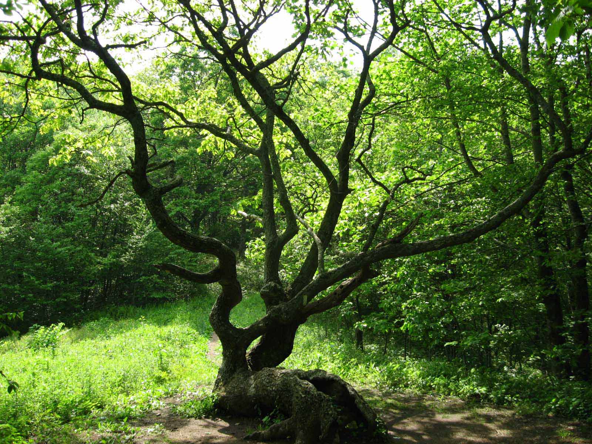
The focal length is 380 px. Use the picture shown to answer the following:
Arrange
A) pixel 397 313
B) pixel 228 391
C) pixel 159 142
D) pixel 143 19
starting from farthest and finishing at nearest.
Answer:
pixel 159 142 > pixel 397 313 > pixel 143 19 > pixel 228 391

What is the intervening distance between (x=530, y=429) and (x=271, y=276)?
4925 mm

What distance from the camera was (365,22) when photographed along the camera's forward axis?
287 inches

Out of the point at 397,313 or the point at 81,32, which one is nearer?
the point at 81,32

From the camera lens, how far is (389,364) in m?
10.1

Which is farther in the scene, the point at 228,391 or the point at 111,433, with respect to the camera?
the point at 228,391

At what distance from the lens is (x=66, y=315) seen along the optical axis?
62.2 ft

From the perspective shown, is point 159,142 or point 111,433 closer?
point 111,433

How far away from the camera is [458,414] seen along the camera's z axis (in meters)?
6.57

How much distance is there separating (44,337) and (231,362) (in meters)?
8.26

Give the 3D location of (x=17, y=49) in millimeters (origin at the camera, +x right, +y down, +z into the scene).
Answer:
(-4953, -3064, 6785)

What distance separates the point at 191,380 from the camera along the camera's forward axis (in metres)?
8.21

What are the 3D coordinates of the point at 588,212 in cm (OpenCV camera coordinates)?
(684, -23, 891)

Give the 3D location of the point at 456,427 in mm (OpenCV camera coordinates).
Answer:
(2496, 3191, 5922)

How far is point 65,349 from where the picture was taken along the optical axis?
36.8 ft

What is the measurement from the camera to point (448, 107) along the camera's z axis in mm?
8430

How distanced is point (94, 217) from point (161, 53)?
15604 mm

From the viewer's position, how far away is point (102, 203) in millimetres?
21016

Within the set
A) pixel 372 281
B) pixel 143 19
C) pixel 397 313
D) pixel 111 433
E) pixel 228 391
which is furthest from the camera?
pixel 397 313

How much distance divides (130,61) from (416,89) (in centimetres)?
680

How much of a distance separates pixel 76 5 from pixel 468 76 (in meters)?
8.10

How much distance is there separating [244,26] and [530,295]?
779cm

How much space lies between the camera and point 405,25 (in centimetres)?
666
